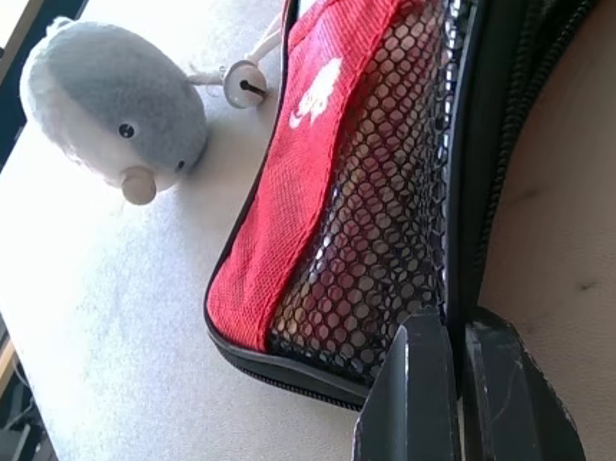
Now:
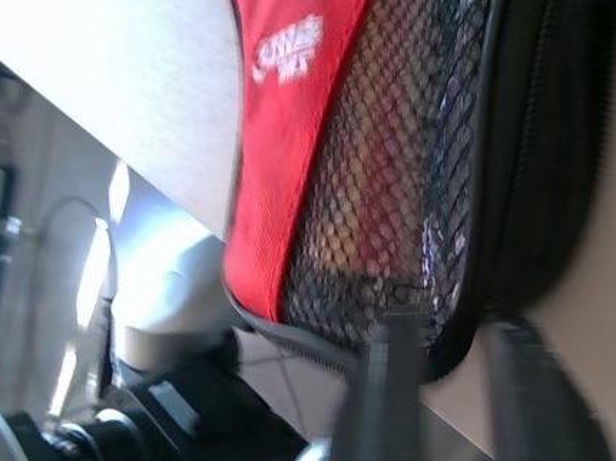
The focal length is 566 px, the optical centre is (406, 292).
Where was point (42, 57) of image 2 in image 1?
[57, 385]
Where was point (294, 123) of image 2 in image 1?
moved
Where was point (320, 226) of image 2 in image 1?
moved
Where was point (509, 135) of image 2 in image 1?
moved
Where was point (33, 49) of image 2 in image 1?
[53, 370]
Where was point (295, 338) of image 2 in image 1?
moved
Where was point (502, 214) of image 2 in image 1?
moved
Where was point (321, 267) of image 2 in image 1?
moved
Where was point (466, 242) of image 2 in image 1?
moved
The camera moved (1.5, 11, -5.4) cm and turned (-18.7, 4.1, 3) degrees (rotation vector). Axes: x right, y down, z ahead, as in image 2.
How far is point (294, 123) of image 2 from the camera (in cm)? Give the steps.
In image 1: it moved, so can't triangulate
Estimated depth ≈ 14.9 cm
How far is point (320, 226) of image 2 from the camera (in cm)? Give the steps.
In image 1: it moved, so can't triangulate
Estimated depth ≈ 14.3 cm
